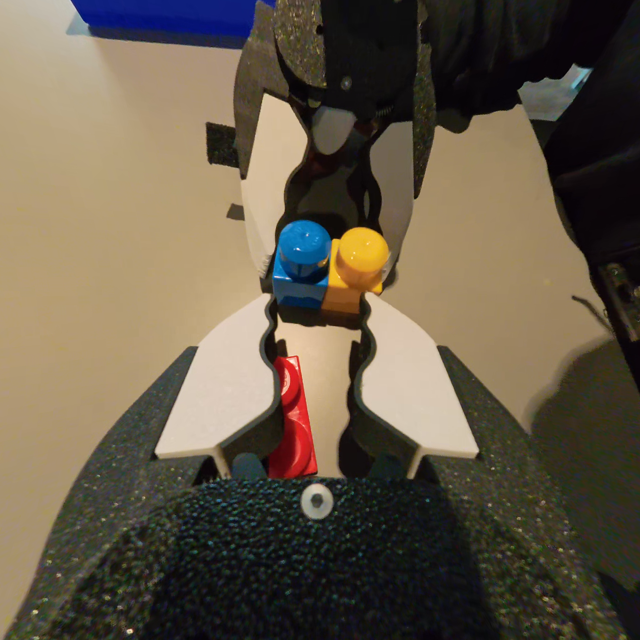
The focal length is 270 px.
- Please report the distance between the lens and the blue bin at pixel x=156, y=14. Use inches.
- 11.0 inches.
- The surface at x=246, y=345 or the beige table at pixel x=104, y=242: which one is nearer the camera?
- The surface at x=246, y=345 is in front.
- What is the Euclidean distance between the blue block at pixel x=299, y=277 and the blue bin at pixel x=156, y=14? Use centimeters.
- It comes to 36.0 centimeters.
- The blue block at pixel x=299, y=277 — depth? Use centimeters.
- I'd estimate 14.8 centimeters.
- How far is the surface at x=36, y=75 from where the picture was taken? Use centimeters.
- It's about 25.4 centimeters away.
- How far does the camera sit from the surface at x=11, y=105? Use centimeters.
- Somewhere near 23.8 centimeters.
